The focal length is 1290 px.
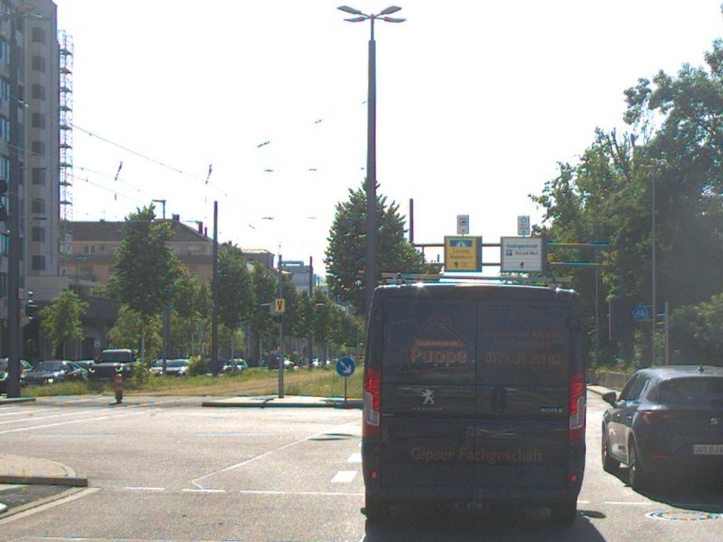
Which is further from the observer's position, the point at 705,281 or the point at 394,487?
the point at 705,281

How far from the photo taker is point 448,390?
1120 cm

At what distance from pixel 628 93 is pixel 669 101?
2151 mm

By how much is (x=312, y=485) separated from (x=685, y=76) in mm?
55393

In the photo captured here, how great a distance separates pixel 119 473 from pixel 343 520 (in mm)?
5643

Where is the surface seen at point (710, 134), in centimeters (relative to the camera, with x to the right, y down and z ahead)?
(1753, -660, 6372)

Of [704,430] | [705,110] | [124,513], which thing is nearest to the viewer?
[124,513]

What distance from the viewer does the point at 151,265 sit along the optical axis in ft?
196

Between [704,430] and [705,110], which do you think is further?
[705,110]

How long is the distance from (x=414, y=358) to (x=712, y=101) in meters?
55.7

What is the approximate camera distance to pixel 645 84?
64.2 meters

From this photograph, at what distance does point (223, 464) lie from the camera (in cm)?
1847

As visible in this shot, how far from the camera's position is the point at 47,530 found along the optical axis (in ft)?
37.9

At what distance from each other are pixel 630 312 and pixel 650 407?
4906 centimetres

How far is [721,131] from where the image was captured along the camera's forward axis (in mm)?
67045

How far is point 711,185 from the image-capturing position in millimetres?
61617

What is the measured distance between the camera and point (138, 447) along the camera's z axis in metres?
21.4

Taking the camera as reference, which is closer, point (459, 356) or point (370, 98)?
point (459, 356)

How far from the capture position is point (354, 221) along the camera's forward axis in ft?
159

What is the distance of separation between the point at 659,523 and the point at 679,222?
4352 cm

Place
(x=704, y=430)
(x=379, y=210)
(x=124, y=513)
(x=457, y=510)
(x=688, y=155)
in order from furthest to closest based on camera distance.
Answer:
(x=688, y=155)
(x=379, y=210)
(x=704, y=430)
(x=124, y=513)
(x=457, y=510)

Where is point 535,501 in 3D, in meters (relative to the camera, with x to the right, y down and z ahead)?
(1.50, 1.91, 11.02)

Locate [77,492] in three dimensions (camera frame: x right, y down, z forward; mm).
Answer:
(-3154, 2366, 14795)
